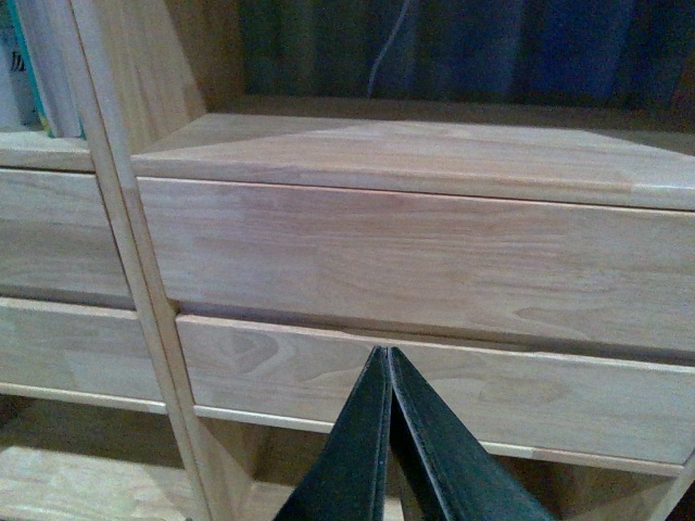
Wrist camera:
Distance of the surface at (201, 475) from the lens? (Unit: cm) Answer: 61.0
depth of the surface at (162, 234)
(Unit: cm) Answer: 40.1
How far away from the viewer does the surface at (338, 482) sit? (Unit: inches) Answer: 2.4
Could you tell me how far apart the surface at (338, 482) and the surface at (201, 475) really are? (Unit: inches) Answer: 25.4
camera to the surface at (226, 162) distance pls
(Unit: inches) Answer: 14.0
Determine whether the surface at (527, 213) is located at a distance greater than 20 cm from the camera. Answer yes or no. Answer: Yes
